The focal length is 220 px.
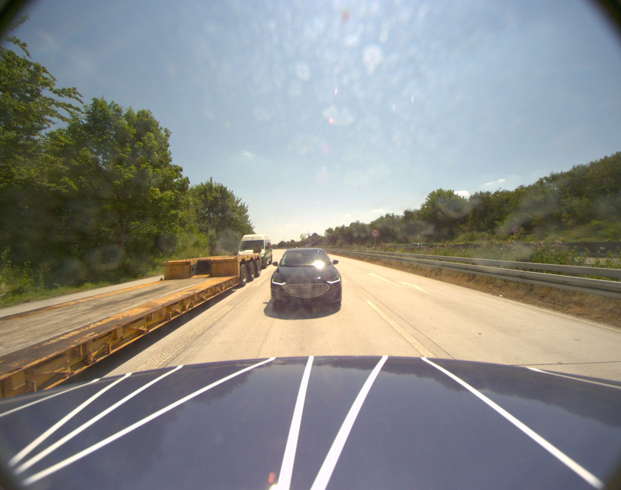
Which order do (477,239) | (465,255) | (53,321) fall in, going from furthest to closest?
(477,239) > (465,255) > (53,321)

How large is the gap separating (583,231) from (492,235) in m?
8.32

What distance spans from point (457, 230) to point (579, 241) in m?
14.8

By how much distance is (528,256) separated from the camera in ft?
22.8

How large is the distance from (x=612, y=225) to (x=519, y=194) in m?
10.1

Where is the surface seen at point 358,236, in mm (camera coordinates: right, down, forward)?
(15723, -3673, 73574)

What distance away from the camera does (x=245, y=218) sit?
40.7 m

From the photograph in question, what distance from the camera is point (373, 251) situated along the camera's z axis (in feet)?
74.0

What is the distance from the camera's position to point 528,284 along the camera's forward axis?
5.70 metres

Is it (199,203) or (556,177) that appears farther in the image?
(199,203)

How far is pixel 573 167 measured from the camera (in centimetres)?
1982

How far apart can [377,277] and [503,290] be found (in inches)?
191

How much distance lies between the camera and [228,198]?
1423 inches

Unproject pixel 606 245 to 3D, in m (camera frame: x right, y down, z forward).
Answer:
(20.06, -0.15, 14.87)

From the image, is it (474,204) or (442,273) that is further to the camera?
(474,204)

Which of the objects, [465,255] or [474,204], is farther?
[474,204]

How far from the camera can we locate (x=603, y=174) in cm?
1732

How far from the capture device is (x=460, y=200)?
3459cm

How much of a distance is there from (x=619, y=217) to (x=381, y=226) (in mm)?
37749

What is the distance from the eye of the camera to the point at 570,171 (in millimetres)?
19752

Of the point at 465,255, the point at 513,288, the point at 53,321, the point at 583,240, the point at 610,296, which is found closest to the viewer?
the point at 53,321

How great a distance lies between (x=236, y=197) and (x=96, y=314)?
42.4 m

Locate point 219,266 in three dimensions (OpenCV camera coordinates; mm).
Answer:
(-3343, 707, 7926)
